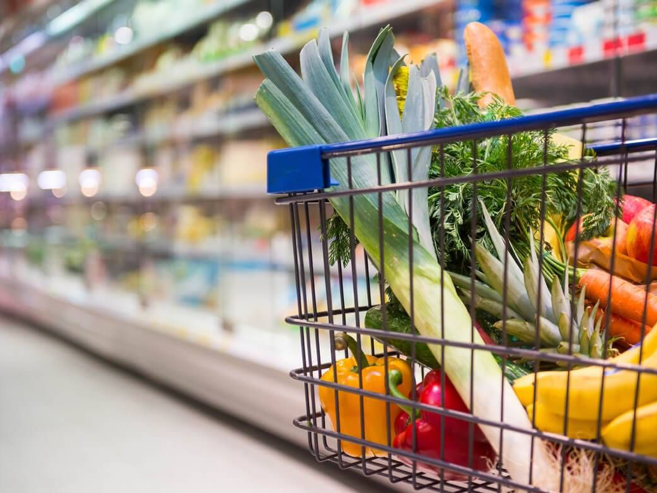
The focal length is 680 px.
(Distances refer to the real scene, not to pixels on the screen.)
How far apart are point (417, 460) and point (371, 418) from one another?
82 millimetres

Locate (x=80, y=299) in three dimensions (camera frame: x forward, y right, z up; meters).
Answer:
(4.50, -1.64, -0.35)

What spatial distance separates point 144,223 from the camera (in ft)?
14.4

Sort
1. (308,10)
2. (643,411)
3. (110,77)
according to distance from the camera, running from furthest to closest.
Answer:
1. (110,77)
2. (308,10)
3. (643,411)

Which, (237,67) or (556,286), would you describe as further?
(237,67)

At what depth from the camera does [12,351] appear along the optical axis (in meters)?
4.34

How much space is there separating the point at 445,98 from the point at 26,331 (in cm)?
498

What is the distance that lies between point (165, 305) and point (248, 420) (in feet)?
5.03

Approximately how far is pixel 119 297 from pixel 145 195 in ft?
2.29

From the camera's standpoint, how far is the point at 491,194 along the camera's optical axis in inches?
33.7

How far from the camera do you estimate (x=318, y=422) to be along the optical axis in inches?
63.5

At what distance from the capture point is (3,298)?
6.11 m

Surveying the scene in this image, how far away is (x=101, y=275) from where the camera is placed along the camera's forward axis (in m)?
4.85

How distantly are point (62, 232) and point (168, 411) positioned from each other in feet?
10.4

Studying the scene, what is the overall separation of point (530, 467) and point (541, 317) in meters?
0.15

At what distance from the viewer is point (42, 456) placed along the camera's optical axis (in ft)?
7.82

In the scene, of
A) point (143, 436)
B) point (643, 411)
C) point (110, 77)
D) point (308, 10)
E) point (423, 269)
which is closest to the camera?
point (643, 411)

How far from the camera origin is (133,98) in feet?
14.7

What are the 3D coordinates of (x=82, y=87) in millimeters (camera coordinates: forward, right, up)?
(5188, -1875, 1213)

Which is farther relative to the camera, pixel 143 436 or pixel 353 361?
pixel 143 436

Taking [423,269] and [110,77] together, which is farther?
[110,77]

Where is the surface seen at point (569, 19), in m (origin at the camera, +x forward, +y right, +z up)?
(2.05, 0.72, 0.68)

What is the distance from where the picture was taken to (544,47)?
1993 millimetres
